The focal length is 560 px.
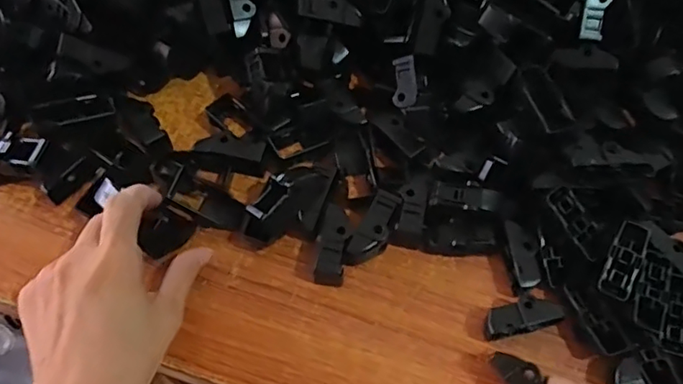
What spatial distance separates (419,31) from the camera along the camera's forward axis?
384 millimetres

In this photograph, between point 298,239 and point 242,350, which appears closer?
point 242,350

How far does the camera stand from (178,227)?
343 mm

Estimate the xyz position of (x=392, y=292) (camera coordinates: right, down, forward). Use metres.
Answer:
(0.031, 0.062, 0.344)

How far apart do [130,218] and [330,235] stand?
4.54 inches

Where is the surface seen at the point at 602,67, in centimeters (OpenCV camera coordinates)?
(17.2, -8.2, 36.8)

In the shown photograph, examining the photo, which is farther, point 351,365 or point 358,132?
point 358,132

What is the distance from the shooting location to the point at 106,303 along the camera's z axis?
26.6 cm

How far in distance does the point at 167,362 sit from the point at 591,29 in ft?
1.102

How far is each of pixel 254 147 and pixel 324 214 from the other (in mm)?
70

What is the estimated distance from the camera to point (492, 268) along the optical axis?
352mm

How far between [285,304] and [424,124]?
0.508 ft

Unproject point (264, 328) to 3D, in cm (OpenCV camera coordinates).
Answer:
(-4.6, 8.2, 33.3)

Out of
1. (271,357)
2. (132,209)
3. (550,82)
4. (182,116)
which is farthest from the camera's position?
(182,116)

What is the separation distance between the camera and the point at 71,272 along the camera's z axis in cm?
27.3

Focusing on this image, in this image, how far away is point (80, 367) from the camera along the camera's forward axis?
262mm

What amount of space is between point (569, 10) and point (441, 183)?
0.147 metres

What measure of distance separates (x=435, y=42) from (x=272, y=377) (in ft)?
0.798

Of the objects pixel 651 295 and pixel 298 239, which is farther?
pixel 298 239

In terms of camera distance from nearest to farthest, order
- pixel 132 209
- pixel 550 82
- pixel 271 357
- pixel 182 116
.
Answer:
pixel 132 209 → pixel 271 357 → pixel 550 82 → pixel 182 116

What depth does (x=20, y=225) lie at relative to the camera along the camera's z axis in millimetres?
362

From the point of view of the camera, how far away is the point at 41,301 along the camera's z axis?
27.6 centimetres

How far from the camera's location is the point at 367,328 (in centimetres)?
33.2
